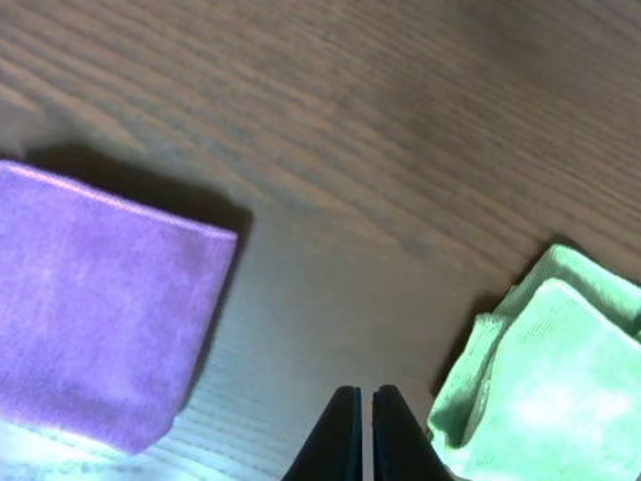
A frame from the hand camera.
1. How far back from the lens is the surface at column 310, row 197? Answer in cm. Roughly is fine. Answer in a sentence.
From where the picture was taken, the surface at column 310, row 197 is about 28 cm away.
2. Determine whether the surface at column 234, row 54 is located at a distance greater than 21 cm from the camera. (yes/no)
yes
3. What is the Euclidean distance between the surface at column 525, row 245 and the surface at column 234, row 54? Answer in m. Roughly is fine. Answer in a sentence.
The 3D distance between the surface at column 525, row 245 and the surface at column 234, row 54 comes to 0.22 m.
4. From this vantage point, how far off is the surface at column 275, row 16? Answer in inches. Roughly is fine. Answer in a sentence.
Looking through the camera, the surface at column 275, row 16 is about 11 in away.
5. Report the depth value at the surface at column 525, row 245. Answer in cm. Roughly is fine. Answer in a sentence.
From where the picture was taken, the surface at column 525, row 245 is about 30 cm away.
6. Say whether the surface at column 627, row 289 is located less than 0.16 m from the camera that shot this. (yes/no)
no
